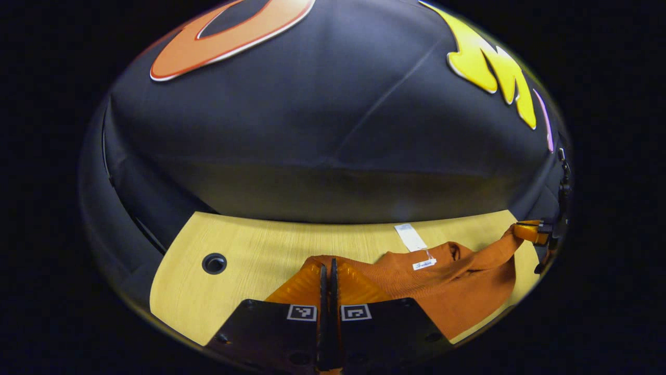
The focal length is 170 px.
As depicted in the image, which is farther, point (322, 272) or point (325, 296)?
point (322, 272)

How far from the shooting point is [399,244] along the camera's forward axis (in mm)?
320

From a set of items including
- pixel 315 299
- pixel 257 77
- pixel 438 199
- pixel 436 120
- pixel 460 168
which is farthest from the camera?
pixel 438 199

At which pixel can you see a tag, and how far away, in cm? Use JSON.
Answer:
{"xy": [410, 237], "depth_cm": 33.6}

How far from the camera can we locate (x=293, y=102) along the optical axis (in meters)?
0.171

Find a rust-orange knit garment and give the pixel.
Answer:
(458, 291)

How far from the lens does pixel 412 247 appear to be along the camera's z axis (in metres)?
0.311

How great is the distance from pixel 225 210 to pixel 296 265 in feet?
0.691

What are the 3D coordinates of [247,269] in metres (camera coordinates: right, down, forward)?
(-0.150, 0.159, 0.240)

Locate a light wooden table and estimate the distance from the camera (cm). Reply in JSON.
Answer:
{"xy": [250, 249], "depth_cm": 28.0}

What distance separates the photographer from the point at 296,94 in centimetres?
16.4

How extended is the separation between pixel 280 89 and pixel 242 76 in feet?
0.198

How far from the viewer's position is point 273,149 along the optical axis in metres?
0.209

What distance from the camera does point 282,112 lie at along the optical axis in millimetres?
178

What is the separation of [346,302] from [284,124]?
213 mm

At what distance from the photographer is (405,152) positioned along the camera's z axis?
0.708 ft

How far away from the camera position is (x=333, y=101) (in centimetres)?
17.2

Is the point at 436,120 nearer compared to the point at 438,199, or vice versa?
the point at 436,120

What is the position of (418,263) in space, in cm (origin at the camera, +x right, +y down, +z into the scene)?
(16.8, 16.1, 26.3)

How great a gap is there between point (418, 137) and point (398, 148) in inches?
1.37
